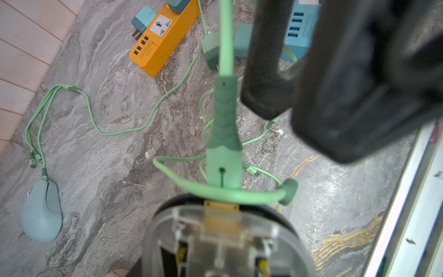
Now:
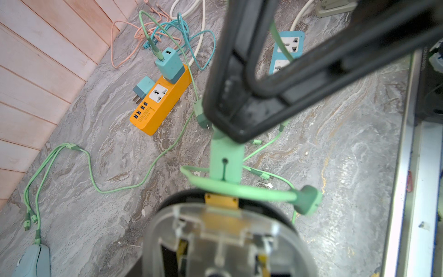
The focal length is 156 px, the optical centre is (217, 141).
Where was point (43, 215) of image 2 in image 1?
[47, 154]
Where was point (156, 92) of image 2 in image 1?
[159, 24]
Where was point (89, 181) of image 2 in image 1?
[90, 123]
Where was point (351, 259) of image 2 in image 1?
[356, 204]
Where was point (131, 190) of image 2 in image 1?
[134, 133]
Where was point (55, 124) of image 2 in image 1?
[49, 64]
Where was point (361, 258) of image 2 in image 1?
[367, 203]
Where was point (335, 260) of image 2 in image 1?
[340, 204]
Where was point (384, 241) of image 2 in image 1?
[394, 188]
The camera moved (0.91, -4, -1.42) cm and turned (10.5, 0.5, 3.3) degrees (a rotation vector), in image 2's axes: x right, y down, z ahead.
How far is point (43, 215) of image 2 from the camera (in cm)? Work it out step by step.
In image 1: (47, 154)
Lens distortion: small, but non-square pixels can throw off triangulation
Depth by eye ≈ 33.0 cm
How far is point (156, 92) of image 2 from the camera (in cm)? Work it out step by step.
In image 1: (159, 24)
Lens distortion: small, but non-square pixels can throw off triangulation
Depth by eye ≈ 32.4 cm
